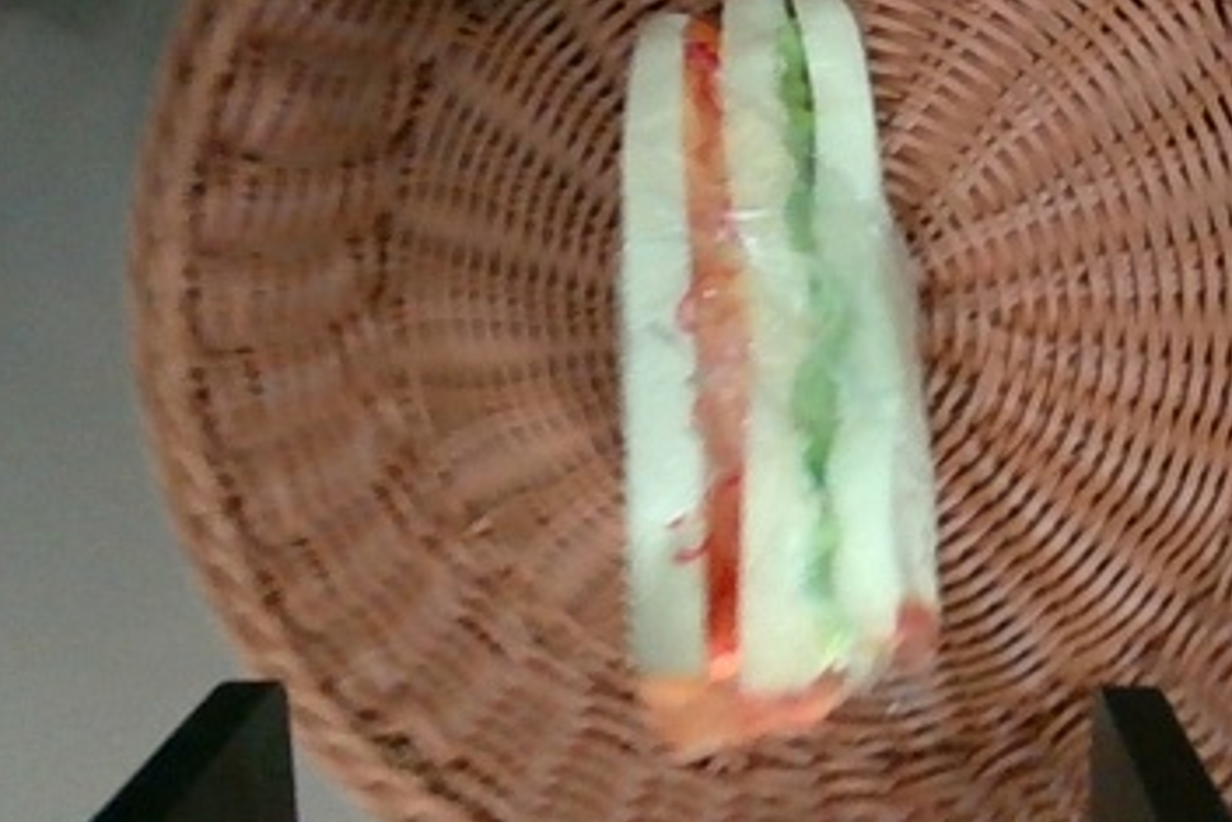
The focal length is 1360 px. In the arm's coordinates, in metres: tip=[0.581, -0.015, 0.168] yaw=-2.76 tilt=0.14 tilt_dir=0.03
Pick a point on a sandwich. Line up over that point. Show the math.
Sandwich: pixel (771, 376)
Where the gripper would land: (794, 511)
Offset right in the image ≈ -0.005 m
Offset up in the image ≈ 0.023 m
Image right, in the arm's axes = (cos(yaw), sin(yaw)) = (cos(-2.76), sin(-2.76)) = (-0.928, -0.372)
Image up, in the arm's axes = (-sin(yaw), cos(yaw)) = (0.372, -0.928)
Move = offset right · image right + offset up · image up = -0.005 · (-0.928, -0.372) + 0.023 · (0.372, -0.928) = (0.013, -0.019) m
Target = tip + move = (0.581, -0.015) + (0.013, -0.019) = (0.594, -0.034) m
Distance to move = √(0.013² + (-0.019)²) = 0.023 m
Lined up already (within 0.02 m)? 0.023 ≥ 0.02, so no
